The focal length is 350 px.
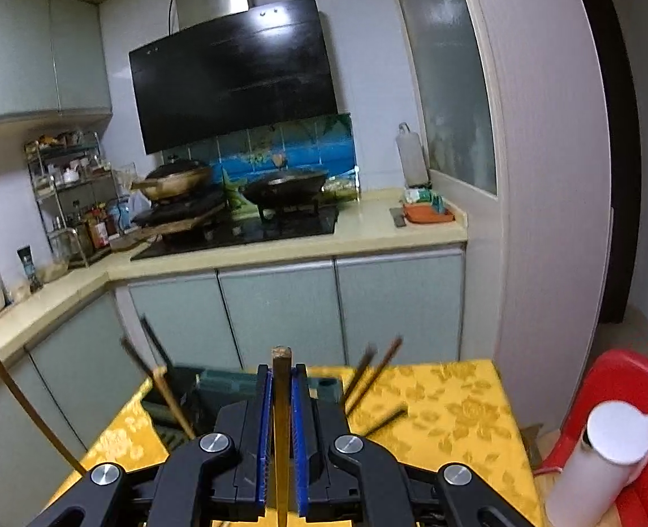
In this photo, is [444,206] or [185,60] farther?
[185,60]

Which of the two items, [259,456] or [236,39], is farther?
[236,39]

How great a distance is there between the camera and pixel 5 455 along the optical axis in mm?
496

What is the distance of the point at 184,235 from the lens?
1285 millimetres

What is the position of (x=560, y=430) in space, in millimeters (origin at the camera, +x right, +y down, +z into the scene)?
(769, 494, 818)

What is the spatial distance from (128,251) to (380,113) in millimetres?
1203

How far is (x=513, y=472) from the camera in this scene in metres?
0.33

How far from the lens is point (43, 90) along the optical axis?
93.0 cm

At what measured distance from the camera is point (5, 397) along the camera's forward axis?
55.9 centimetres

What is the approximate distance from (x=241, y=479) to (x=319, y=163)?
146.7 cm

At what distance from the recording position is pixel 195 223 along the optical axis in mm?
1125

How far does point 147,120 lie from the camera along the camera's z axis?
1.29m

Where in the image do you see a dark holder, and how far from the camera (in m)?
(223, 382), 0.337 m

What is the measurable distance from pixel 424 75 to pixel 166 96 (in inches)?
41.02

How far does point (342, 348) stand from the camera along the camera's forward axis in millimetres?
1101

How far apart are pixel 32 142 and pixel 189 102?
70.5cm

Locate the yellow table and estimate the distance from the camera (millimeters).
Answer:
(443, 402), 477 millimeters

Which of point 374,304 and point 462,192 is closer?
point 462,192

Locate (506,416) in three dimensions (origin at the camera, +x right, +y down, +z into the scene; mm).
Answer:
(272, 212, 420)
